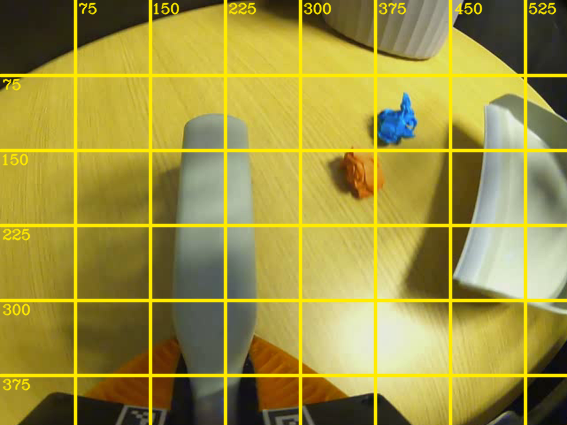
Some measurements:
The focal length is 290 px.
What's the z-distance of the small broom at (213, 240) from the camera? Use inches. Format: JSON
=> {"result_in": 4.1}
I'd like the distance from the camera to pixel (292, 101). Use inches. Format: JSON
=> {"result_in": 8.8}
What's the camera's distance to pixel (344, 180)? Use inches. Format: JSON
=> {"result_in": 7.9}
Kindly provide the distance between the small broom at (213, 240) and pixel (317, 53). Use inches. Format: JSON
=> {"result_in": 10.3}
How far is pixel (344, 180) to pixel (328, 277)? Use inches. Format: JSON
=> {"result_in": 3.1}
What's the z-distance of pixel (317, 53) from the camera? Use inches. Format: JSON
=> {"result_in": 10.1}
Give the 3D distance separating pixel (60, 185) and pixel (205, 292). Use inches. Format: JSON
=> {"result_in": 6.9}
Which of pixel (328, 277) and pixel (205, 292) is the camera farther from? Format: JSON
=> {"result": "pixel (328, 277)"}
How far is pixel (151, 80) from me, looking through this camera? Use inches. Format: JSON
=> {"result_in": 8.7}
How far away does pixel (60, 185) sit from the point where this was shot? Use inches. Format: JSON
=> {"result_in": 6.8}
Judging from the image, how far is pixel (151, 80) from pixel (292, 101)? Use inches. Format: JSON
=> {"result_in": 5.3}
